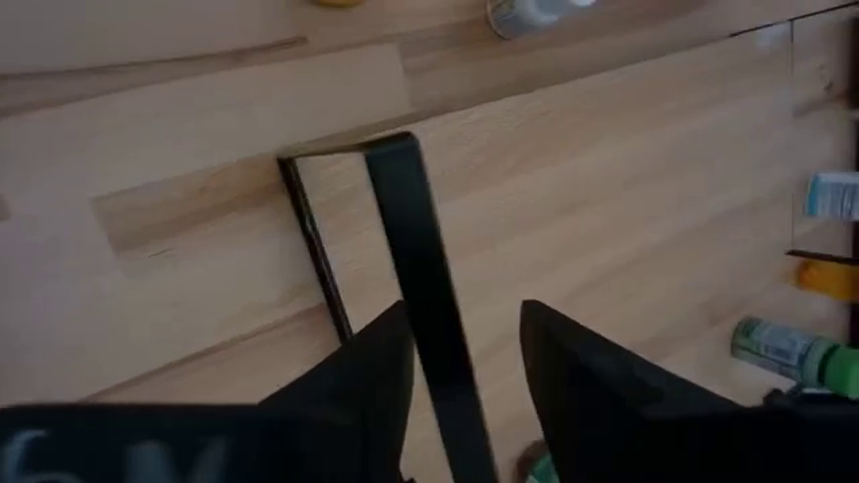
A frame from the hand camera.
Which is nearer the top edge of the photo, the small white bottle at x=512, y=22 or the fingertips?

the small white bottle at x=512, y=22

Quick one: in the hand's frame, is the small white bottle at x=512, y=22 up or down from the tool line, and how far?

9.4 cm up

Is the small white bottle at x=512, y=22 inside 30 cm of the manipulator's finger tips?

yep

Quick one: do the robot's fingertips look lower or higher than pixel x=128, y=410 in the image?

higher

